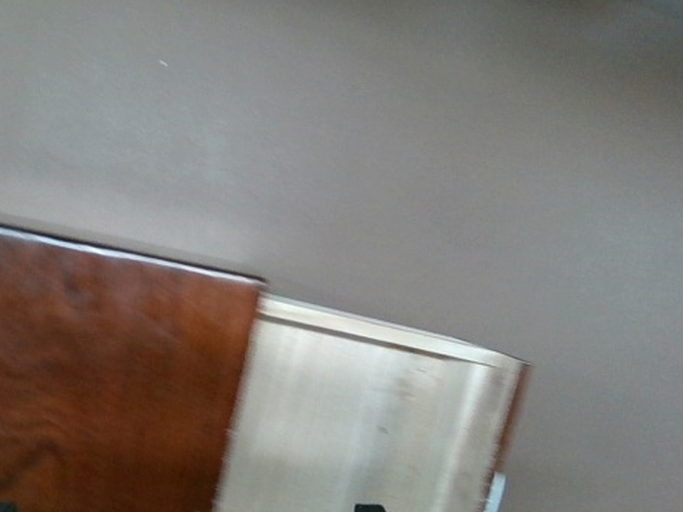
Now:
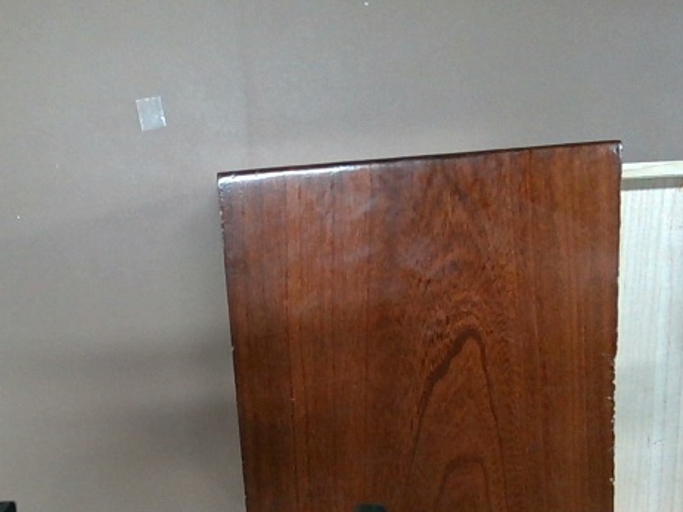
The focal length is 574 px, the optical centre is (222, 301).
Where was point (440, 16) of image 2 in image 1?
[238, 101]
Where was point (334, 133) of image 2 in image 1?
[96, 186]
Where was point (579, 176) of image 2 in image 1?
[211, 306]
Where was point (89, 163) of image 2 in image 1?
out of view
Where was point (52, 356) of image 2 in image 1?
out of view
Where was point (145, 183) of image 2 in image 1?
out of view
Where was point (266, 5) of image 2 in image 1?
[58, 31]
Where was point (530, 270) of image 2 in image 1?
[135, 396]
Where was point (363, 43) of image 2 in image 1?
[151, 103]
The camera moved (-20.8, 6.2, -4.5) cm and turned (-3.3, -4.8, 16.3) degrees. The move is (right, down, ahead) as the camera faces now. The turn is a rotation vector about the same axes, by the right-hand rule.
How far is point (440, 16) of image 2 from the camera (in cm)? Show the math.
Same point in image 1: (238, 101)
Lens distortion: small
Without the rotation = (238, 101) rotated by (3.3, 4.8, -16.3) degrees = (224, 60)
Shift in x = 224 - 440 = -216 px
Pixels from centre = 224 - 222 = 2 px
Depth = (focal length · move right - pixels from centre · move ahead) / shift = (574 · (-20.8) - 2 · (-4.5)) / (-216) = (-11939.2 - (-9)) / (-216) = -11930.2 / (-216) = 55.2 cm
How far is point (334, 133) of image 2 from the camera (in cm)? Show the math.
Same point in image 1: (96, 186)
Lens distortion: small
Without the rotation = (96, 186) rotated by (3.3, 4.8, -16.3) degrees = (112, 187)
Shift in x = 112 - 334 = -222 px
Pixels from centre = 112 - 222 = -110 px
Depth = (focal length · move right - pixels from centre · move ahead) / shift = (574 · (-20.8) - (-110) · (-4.5)) / (-222) = (-11939.2 - 495) / (-222) = -12434.2 / (-222) = 56.0 cm
